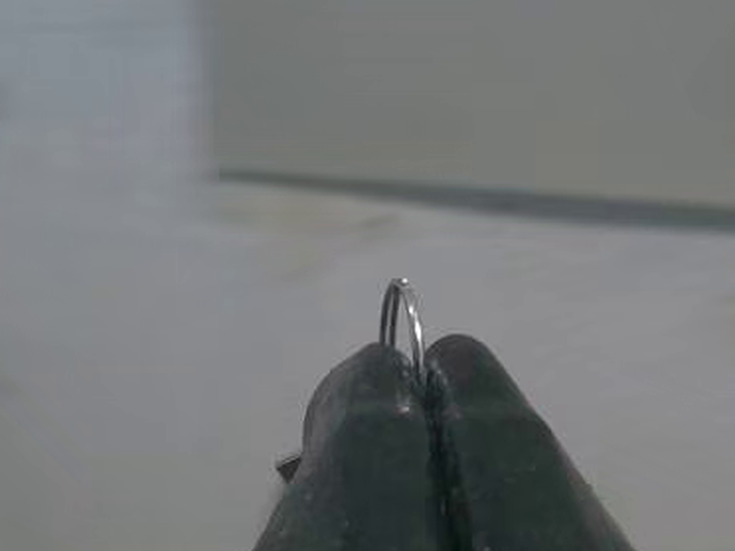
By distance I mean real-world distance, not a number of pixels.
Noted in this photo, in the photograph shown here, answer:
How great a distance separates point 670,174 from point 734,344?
0.069 m

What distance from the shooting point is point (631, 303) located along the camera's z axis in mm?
312

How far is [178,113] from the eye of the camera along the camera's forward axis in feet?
1.229

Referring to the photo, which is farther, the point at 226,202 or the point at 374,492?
the point at 226,202

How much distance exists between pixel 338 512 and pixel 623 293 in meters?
0.268

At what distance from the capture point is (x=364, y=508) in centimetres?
6.3

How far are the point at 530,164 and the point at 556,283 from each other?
48 mm

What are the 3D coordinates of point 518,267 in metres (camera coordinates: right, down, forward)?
(0.061, -0.003, 0.326)

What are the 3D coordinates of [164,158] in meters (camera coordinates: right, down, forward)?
(-0.097, -0.055, 0.386)

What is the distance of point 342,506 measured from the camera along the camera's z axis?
0.064 metres

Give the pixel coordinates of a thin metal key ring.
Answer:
[400,318]

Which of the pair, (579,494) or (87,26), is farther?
(87,26)

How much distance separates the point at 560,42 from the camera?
0.963 feet

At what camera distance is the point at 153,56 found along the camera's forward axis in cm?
37.0

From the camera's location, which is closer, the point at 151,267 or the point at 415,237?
the point at 415,237

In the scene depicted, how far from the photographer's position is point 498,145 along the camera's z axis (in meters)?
0.314

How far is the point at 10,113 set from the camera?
42.1 cm
